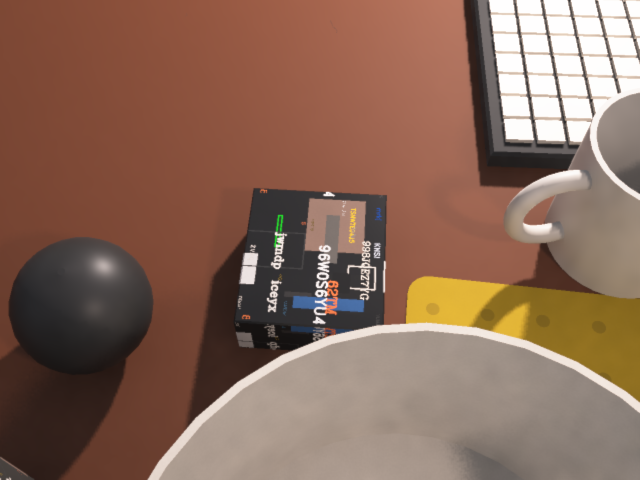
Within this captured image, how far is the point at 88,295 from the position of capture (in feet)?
1.00

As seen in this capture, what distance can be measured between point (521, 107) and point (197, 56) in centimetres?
22.0

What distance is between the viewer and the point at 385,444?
0.33 metres

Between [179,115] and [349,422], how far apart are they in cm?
23.7

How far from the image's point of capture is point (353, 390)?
0.912 ft

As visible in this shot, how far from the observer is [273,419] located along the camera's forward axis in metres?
0.27

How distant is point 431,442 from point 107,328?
6.33 inches

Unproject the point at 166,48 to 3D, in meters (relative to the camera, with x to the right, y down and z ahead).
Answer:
(-0.107, -0.134, 0.480)

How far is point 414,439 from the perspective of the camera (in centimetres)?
33.0

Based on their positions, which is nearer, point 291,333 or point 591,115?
point 291,333

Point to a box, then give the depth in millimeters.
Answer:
(310, 267), 349 millimeters

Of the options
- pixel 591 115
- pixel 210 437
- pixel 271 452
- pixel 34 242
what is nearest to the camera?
pixel 210 437

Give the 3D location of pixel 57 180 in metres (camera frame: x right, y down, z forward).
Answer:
(-0.160, -0.036, 0.419)

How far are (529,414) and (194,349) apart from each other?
17.3cm

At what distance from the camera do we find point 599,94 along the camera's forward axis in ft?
1.42

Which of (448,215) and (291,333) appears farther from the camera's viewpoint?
(448,215)

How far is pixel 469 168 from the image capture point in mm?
423

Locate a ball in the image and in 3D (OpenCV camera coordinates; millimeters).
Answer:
(80, 305), at (-106, 29, 304)

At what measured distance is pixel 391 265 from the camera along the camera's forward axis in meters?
0.39
